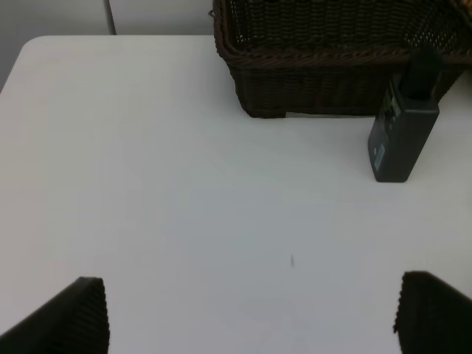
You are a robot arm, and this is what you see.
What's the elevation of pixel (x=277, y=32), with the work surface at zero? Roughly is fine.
about 0.02 m
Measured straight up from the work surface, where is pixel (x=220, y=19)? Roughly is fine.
about 0.09 m
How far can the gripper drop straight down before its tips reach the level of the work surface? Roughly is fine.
about 0.25 m
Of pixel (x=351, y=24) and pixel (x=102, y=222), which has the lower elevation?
pixel (x=102, y=222)
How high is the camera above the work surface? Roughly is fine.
about 0.37 m
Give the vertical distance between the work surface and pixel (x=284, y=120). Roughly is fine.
about 0.00 m
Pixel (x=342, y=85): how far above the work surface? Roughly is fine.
about 0.06 m
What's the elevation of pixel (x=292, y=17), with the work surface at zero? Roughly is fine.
about 0.04 m
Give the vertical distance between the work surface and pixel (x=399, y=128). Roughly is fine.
about 0.08 m
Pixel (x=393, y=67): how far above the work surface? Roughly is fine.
about 0.09 m
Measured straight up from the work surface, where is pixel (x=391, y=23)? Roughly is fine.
about 0.04 m
